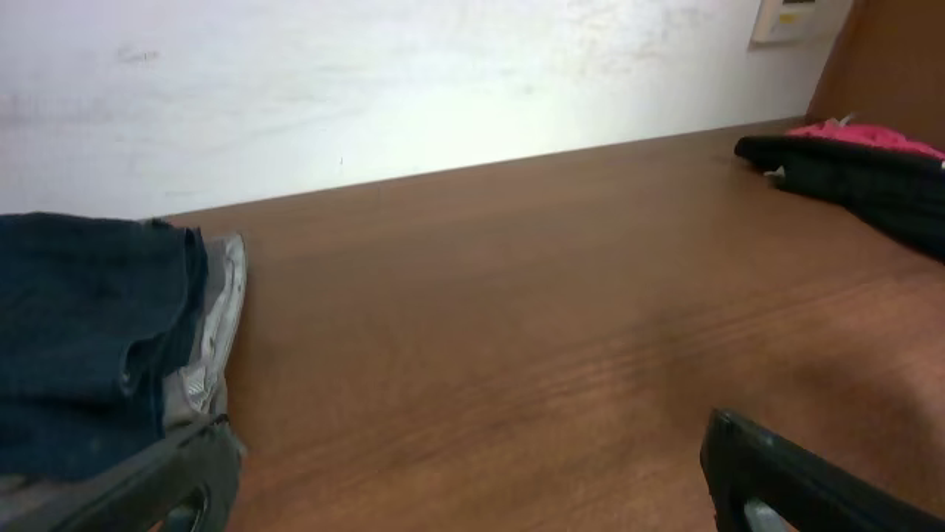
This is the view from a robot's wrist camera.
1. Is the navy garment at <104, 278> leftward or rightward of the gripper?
Left.
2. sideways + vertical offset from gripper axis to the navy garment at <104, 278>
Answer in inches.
Left: 10.2 inches / down: 3.2 inches.
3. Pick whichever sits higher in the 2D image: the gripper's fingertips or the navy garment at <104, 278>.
The navy garment at <104, 278>.
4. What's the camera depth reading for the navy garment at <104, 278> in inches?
13.1 inches.
